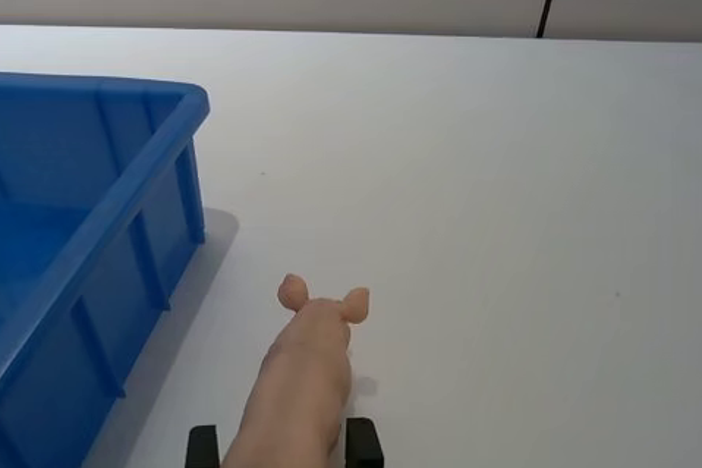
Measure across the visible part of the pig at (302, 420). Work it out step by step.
Real size ≈ 2.7 cm
Opposite edges: (245, 409), (338, 427)
Size in the image = √((338 - 245)² + (427 - 409)²) = 95 px
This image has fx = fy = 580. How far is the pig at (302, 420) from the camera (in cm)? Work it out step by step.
Depth = focal length · real size / size in the image = 580 · 2.7 / 95 = 16.5 cm
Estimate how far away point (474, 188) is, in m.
0.311
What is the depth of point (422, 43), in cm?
43.9
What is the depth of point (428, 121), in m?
0.360
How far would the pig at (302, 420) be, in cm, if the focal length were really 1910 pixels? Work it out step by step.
Depth = focal length · real size / size in the image = 1910 · 2.7 / 95 = 54.3 cm
